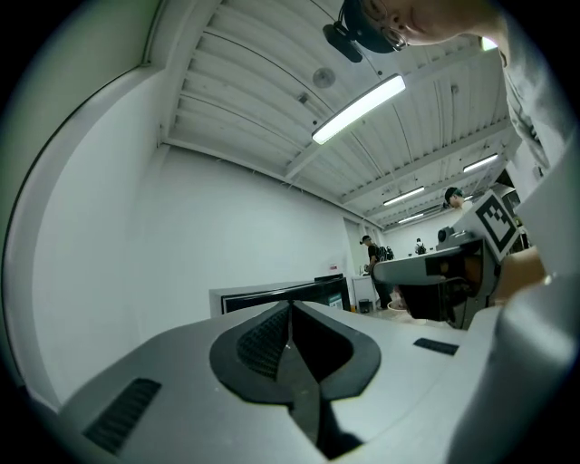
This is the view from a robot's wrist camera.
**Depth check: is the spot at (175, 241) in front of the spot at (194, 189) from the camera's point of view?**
Yes

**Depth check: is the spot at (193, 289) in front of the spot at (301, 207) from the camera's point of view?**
Yes

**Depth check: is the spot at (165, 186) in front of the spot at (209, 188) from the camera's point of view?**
Yes

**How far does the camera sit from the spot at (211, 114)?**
1.24 m

